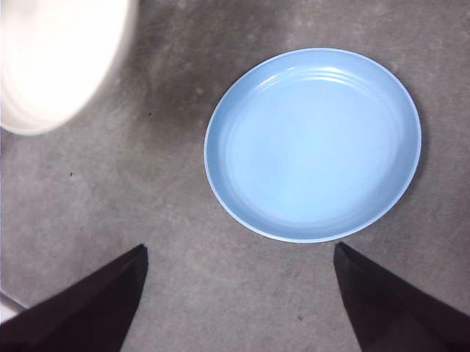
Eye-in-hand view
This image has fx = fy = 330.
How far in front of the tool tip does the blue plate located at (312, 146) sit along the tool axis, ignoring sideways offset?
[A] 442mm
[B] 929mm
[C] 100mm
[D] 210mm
D
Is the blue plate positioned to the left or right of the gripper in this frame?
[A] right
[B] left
A
